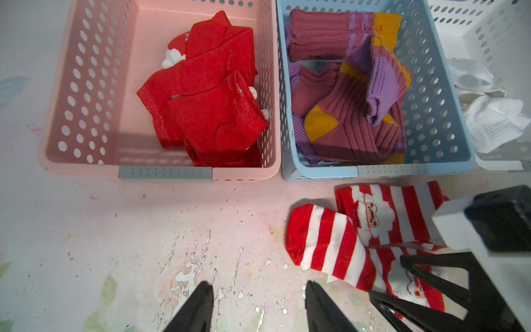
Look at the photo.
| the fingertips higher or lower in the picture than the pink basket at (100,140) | Lower. |
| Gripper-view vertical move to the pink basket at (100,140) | Up. |
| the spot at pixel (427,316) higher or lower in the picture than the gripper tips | Lower. |
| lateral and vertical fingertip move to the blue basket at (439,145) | Right by 9.0 inches / up by 0.6 inches. |
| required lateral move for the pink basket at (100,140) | Left. |
